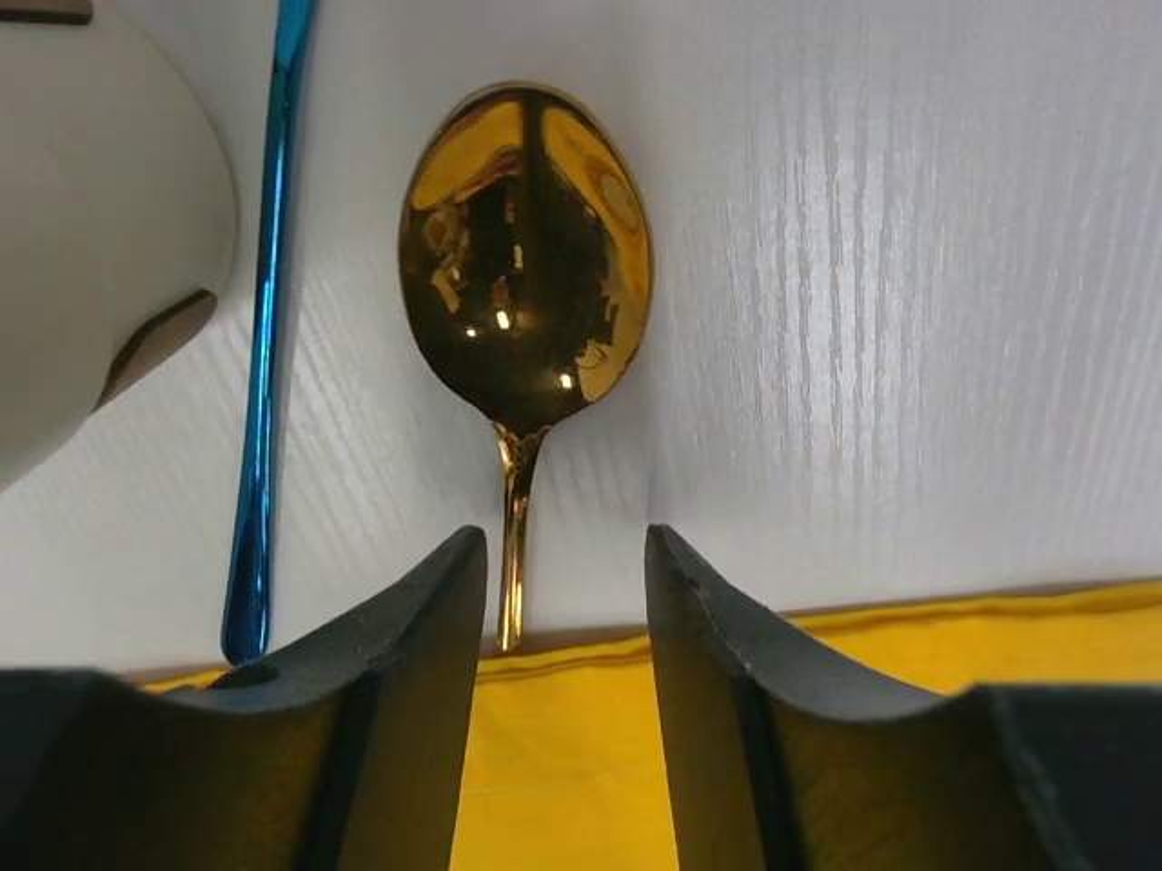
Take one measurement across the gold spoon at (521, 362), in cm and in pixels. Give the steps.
Actual size ≈ 3.7 cm
Opposite edges: (444, 384), (644, 329)
Apparent size = √((644 - 444)² + (384 - 329)²) = 207 px
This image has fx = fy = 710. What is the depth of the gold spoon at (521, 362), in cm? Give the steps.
Distance = focal length · actual size / apparent size = 710 · 3.7 / 207 = 12.7 cm
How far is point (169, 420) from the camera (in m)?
0.148
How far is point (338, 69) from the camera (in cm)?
11.6
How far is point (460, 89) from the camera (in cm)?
11.7
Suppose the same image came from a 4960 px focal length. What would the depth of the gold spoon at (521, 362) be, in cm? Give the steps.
Distance = focal length · actual size / apparent size = 4960 · 3.7 / 207 = 88.7 cm
